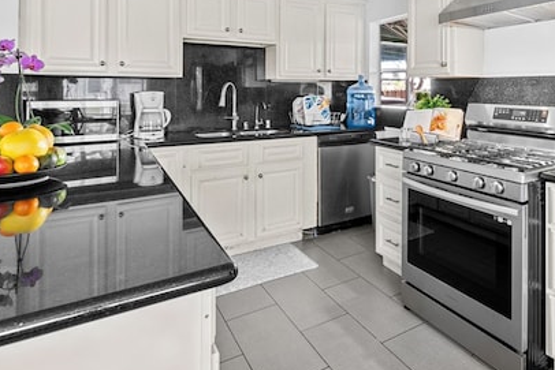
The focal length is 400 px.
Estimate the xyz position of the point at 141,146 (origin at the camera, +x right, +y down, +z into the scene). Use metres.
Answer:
(-0.88, -0.25, 2.57)

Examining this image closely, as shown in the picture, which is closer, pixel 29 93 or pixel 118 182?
pixel 118 182

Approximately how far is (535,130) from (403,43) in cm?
178

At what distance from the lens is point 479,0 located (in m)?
2.38

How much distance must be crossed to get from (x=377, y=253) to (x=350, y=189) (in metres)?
0.84

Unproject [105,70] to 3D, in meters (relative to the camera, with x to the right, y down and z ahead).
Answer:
(-1.28, -0.86, 2.91)

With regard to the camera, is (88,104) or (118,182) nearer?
(118,182)

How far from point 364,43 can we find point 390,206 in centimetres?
202

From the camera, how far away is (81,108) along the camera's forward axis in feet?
9.88

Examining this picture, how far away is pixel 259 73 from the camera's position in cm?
385

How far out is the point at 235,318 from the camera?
2.41m

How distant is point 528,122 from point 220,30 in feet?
7.78

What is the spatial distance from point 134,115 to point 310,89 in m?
1.86

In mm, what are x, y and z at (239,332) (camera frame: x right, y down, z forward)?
(-207, 804, 2274)

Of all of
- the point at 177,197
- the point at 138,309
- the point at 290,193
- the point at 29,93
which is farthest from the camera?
the point at 290,193

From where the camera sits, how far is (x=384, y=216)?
2.97 m

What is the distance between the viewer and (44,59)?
2.70 meters

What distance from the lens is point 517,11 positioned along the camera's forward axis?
88.8 inches

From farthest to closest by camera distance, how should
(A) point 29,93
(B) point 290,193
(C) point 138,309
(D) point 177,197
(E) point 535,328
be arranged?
(B) point 290,193 → (A) point 29,93 → (E) point 535,328 → (D) point 177,197 → (C) point 138,309

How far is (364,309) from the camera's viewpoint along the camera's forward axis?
2498mm

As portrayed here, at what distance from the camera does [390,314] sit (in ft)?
7.99

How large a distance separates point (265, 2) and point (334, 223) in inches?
82.7

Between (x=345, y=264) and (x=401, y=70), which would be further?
(x=401, y=70)
